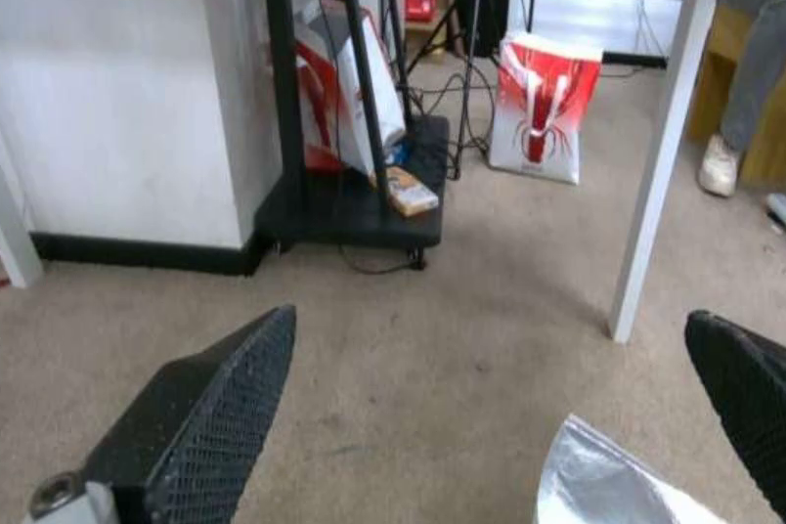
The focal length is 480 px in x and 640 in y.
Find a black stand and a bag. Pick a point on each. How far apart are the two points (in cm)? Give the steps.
Black stand: at (334, 208), depth ≈ 112.2 cm
Bag: at (545, 76), depth ≈ 141.0 cm
Difference in the image plane ≈ 65.2 cm
Depth difference = 141.0 − 112.2 = 28.8 cm
Distance = √(difference in the image plane² + depth difference²) = √(65.2² + 28.8²) = 71.3 cm
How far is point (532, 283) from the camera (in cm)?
111.2
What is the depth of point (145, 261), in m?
1.03
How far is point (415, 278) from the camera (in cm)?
108.7
